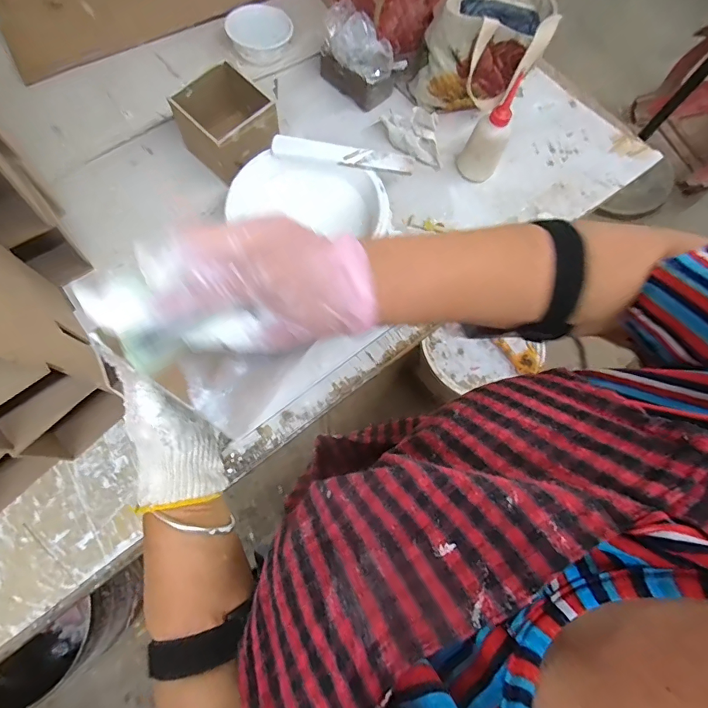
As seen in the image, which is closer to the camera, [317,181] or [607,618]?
[607,618]

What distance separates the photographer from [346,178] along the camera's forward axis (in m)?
0.63

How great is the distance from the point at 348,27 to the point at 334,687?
0.83 metres

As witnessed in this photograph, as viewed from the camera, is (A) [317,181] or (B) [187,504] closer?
(B) [187,504]

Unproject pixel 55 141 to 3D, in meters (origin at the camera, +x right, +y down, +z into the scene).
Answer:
(-0.492, -0.350, 0.688)

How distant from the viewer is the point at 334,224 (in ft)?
2.19

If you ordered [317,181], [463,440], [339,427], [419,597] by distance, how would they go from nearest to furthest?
[419,597], [463,440], [317,181], [339,427]

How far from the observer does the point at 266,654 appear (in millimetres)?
214

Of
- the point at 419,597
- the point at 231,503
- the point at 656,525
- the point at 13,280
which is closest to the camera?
the point at 656,525

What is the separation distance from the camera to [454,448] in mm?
246

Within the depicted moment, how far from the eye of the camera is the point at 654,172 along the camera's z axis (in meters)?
1.52

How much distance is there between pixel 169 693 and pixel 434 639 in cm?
19.9

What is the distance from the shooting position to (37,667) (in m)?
0.97

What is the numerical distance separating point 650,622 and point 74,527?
608 mm

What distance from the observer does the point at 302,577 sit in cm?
22.2

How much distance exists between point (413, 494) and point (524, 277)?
0.15 m

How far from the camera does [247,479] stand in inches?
47.27

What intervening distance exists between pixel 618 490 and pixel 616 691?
0.224 ft

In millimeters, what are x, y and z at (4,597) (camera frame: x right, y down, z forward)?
(-423, 294, 514)

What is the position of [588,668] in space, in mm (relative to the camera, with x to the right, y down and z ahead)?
(79, 106, 151)

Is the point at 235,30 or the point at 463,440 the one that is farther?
the point at 235,30

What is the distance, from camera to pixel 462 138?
2.457 feet

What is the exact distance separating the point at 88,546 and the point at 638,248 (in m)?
0.65
